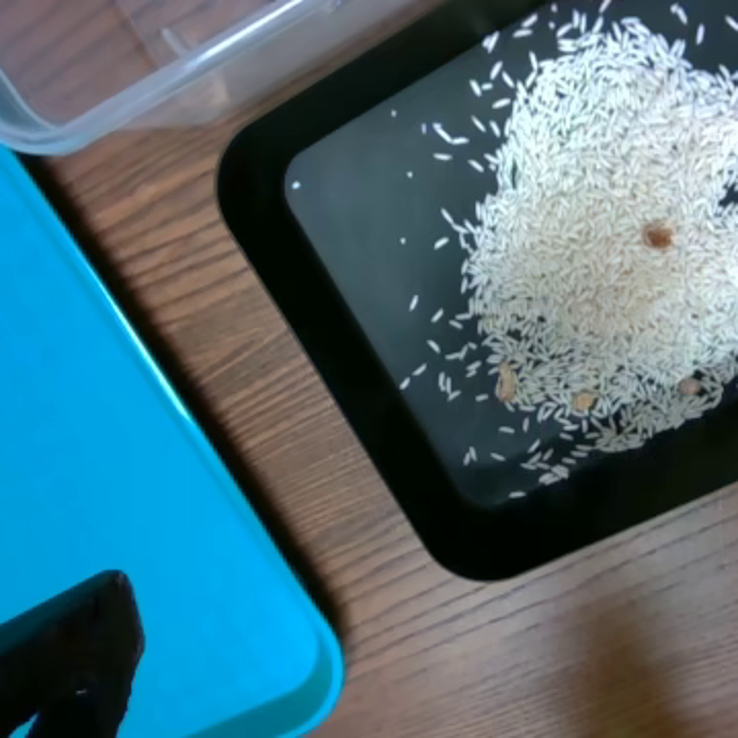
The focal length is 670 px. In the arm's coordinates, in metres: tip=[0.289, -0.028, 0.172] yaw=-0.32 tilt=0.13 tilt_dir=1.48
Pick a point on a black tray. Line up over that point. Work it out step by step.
Black tray: pixel (493, 536)
Spot straight below the gripper: (470, 319)
Offset right in the image ≈ 0.011 m
Offset up in the image ≈ -0.092 m
Image right, in the arm's axes = (cos(yaw), sin(yaw)) = (cos(-0.32), sin(-0.32)) = (0.949, -0.315)
Image up, in the arm's axes = (-sin(yaw), cos(yaw)) = (0.315, 0.949)
Move = offset right * image right + offset up * image up = 0.011 * (0.949, -0.315) + (-0.092) * (0.315, 0.949) = (-0.019, -0.091) m
New position = tip + move = (0.289, -0.028) + (-0.019, -0.091) = (0.270, -0.119) m
Distance to move = sqrt((-0.019)^2 + (-0.091)^2) = 0.093 m
Lined up already (within 0.02 m)? 0.093 >= 0.02, so no
